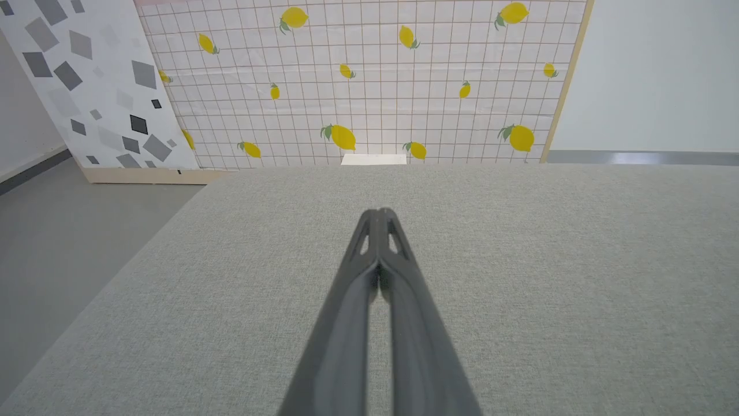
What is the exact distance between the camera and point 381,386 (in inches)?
7.45

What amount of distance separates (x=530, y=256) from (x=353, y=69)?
73.6cm

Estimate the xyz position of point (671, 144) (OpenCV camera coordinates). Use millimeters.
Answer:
(1212, -214, 1058)

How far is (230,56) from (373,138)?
50.1cm

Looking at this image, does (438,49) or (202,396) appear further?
(438,49)

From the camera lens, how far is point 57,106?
965 mm

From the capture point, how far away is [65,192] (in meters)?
1.16

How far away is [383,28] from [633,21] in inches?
32.31

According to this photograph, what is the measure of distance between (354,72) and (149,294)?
0.75 m

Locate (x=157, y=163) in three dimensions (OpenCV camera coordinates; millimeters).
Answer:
(-823, -136, 1081)

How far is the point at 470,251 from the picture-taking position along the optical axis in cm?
28.1

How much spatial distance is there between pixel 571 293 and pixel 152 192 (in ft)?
4.50

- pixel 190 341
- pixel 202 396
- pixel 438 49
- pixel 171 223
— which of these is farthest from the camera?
pixel 438 49

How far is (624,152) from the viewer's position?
1.10 metres

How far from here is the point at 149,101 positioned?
92.9 cm

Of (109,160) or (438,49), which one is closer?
(438,49)

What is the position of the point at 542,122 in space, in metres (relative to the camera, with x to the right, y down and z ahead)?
(0.547, -0.237, 0.867)

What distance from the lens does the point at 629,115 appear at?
1.01m

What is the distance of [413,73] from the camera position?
822mm

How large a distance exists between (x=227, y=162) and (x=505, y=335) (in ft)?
3.53

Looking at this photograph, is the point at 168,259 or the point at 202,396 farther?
the point at 168,259

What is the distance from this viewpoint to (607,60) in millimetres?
920

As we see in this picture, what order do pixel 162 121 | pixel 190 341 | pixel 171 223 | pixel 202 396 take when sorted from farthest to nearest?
pixel 162 121 > pixel 171 223 > pixel 190 341 > pixel 202 396
